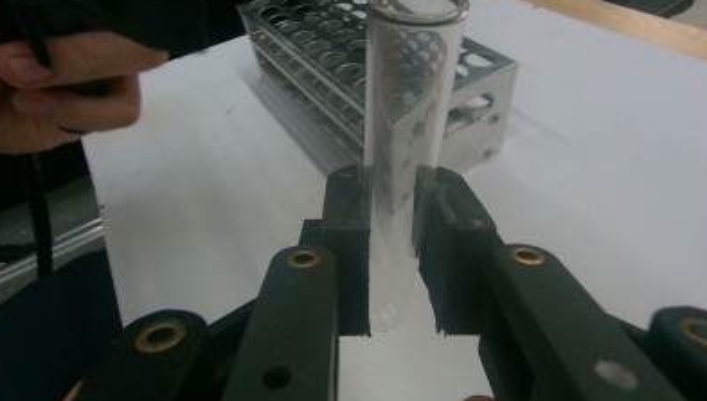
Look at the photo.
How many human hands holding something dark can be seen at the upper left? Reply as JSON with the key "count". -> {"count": 1}
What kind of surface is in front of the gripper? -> A plain white tabletop
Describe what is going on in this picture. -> A black two-jawed gripper has a clear glass test tube upright between its jaws. Behind it, a silver metal rack with rows of round holes sits on a white surface. A person's hand is partly visible at the upper left, next to something dark.
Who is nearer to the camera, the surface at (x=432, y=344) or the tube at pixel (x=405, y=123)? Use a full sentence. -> Checking the surface at (x=432, y=344) against the tube at pixel (x=405, y=123), the one with less depth is the tube at pixel (x=405, y=123).
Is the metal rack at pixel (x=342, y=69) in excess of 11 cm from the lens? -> Yep.
